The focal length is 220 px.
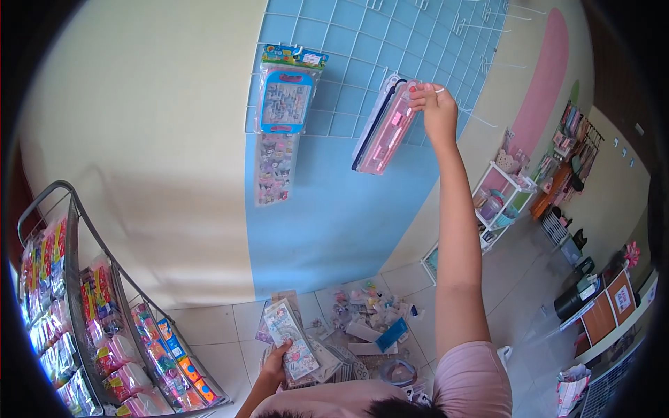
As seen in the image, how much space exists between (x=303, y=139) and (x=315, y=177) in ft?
0.374

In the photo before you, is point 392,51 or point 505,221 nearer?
point 392,51

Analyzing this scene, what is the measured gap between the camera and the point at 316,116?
403 millimetres

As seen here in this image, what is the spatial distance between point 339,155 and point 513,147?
3.186 ft

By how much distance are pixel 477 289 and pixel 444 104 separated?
0.977 ft

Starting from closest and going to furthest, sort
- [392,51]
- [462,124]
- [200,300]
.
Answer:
[392,51] < [462,124] < [200,300]

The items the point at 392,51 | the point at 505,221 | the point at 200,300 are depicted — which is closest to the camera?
the point at 392,51

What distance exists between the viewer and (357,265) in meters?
0.955

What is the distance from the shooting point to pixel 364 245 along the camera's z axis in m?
0.858

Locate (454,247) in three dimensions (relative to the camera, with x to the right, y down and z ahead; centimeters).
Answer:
(18.5, 4.8, 29.6)

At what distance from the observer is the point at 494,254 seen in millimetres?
1541

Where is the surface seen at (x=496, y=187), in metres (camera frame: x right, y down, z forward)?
(1.099, -0.201, 1.159)

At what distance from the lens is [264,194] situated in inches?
14.94

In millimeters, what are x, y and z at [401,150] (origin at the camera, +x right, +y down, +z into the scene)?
(183, -184, 558)

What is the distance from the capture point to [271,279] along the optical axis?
30.89 inches

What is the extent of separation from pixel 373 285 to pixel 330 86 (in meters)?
0.936

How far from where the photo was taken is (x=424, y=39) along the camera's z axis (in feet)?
1.073

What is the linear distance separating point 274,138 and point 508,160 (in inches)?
37.21

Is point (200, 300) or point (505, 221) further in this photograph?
point (505, 221)

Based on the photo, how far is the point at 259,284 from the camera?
775 mm

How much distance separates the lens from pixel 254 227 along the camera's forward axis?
0.561m

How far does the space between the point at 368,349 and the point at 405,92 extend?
903mm
